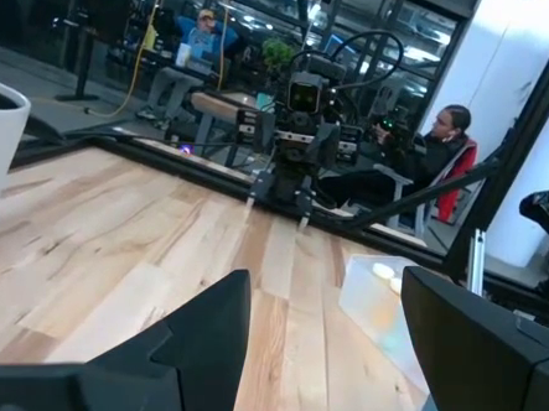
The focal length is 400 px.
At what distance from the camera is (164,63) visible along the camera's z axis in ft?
12.015

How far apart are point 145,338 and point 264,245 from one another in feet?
1.769

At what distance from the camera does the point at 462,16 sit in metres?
4.035

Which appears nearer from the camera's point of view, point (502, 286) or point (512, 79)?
point (502, 286)

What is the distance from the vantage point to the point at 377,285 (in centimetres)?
50.3

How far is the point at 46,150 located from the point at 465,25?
14.679 feet

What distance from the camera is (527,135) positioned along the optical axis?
2.322 feet

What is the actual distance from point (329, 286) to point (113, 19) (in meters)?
3.927

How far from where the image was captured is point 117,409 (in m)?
0.042

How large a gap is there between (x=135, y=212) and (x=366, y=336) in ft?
1.131

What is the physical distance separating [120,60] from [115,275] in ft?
12.654

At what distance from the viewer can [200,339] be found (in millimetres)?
67

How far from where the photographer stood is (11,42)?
12.801 feet

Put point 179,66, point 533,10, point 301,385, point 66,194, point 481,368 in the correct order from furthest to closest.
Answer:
point 533,10, point 179,66, point 66,194, point 301,385, point 481,368

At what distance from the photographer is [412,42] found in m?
4.180

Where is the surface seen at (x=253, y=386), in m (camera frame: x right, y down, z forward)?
(-0.018, 0.153, 0.333)

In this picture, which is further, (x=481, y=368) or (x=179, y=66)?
(x=179, y=66)

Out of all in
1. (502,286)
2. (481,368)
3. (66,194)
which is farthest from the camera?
(502,286)

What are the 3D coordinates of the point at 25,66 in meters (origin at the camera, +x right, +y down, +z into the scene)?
(-2.386, -1.334, 3.923)

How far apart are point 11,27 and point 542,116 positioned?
458.3 centimetres

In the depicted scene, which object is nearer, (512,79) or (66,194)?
(66,194)

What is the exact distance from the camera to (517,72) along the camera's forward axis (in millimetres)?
3972

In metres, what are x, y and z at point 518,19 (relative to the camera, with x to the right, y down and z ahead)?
(2.413, -1.843, 3.899)
